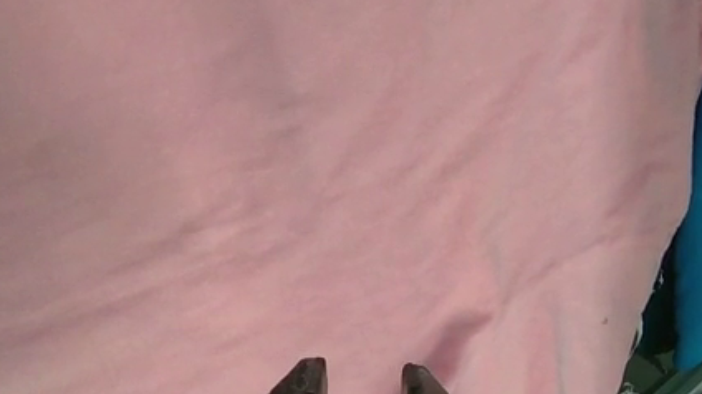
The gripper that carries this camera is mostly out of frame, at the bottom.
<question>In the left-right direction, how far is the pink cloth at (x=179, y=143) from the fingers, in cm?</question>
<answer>Looks like 5.6 cm left.</answer>
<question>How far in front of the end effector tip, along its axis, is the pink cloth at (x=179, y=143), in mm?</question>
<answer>The pink cloth at (x=179, y=143): 77 mm.</answer>
